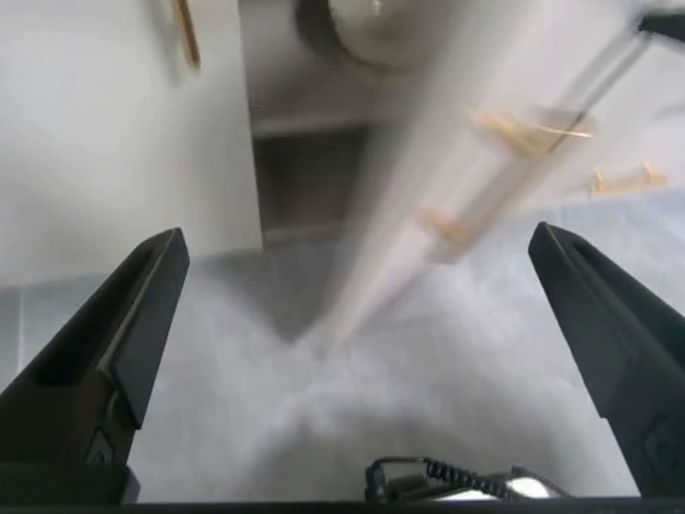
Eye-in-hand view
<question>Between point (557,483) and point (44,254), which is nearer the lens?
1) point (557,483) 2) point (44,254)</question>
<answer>2) point (44,254)</answer>
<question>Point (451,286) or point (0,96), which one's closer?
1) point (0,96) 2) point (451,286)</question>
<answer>1) point (0,96)</answer>
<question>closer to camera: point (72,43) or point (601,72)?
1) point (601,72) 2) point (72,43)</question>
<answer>2) point (72,43)</answer>
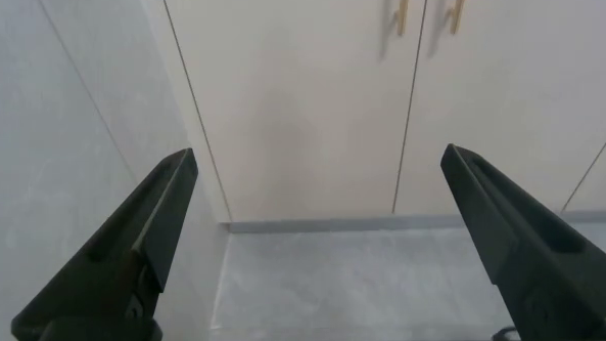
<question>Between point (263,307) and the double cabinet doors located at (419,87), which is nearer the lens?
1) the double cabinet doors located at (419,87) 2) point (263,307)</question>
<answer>1) the double cabinet doors located at (419,87)</answer>
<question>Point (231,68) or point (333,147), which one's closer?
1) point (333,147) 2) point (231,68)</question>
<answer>2) point (231,68)</answer>
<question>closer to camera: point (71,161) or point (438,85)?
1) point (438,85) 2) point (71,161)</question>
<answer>2) point (71,161)</answer>
